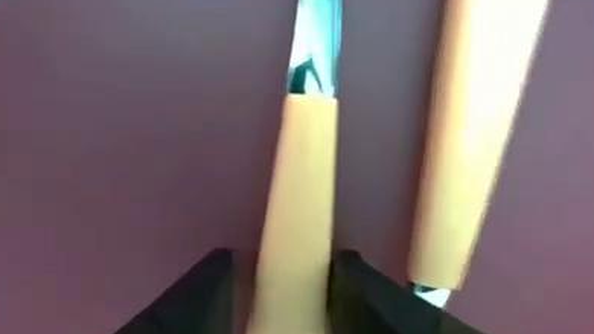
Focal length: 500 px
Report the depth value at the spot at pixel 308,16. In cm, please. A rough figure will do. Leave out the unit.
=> 10
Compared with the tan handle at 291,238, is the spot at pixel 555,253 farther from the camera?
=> Yes
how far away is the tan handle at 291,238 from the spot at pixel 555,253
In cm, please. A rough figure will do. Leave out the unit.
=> 7
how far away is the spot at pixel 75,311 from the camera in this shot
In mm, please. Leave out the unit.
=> 108
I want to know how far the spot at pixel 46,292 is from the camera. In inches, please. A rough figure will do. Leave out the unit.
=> 4
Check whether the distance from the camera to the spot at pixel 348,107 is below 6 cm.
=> No
